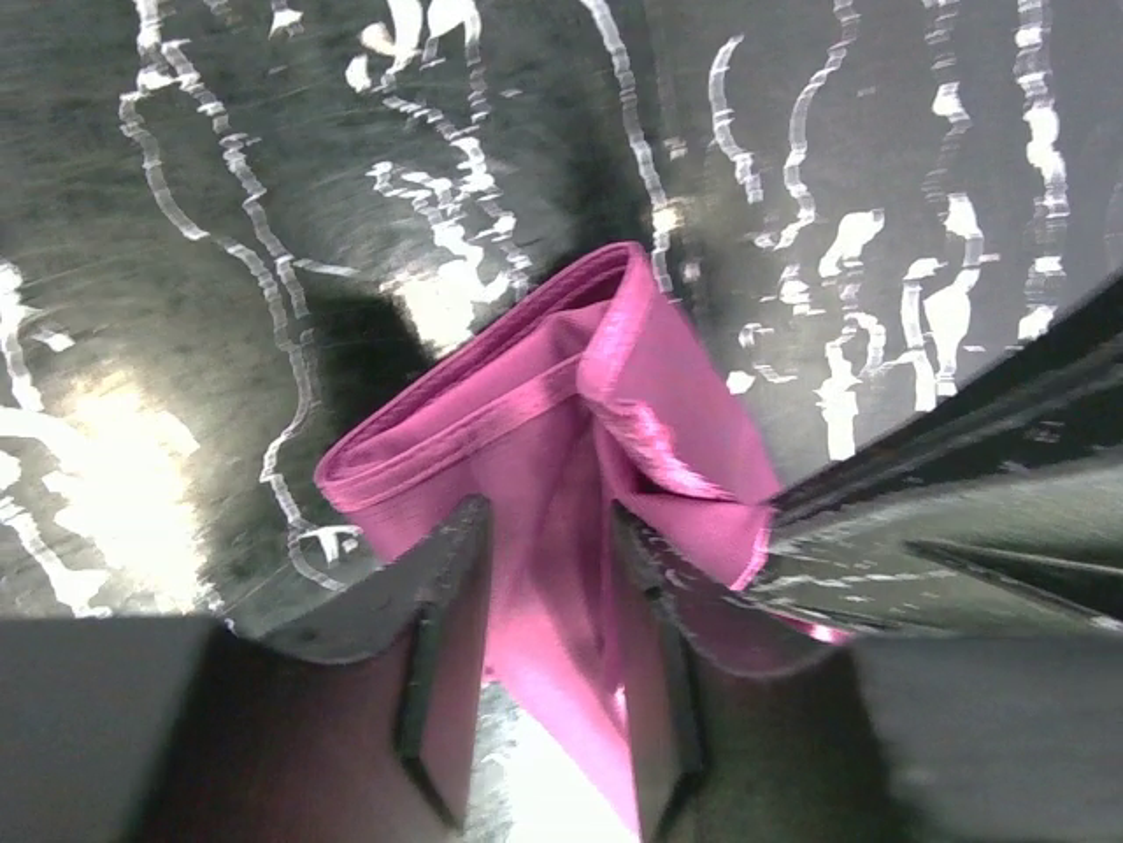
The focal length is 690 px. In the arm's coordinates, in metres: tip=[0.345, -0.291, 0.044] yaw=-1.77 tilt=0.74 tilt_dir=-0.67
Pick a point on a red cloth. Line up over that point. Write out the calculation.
Red cloth: pixel (544, 429)
Where the gripper would land: (555, 516)
Offset right in the image ≈ -0.003 m
Offset up in the image ≈ 0.020 m
Image right, in the arm's axes = (cos(yaw), sin(yaw)) = (cos(-1.77), sin(-1.77)) = (-0.198, -0.980)
Image up, in the arm's axes = (-sin(yaw), cos(yaw)) = (0.980, -0.198)
Move = offset right × image right + offset up × image up = -0.003 × (-0.198, -0.980) + 0.020 × (0.980, -0.198) = (0.020, -0.001) m
Target = tip + move = (0.345, -0.291) + (0.020, -0.001) = (0.365, -0.292) m
Length of the move = √(0.020² + (-0.001)²) = 0.02002 m
Lined up before moving (within 0.02 m)? 0.02002 ≥ 0.02, so no
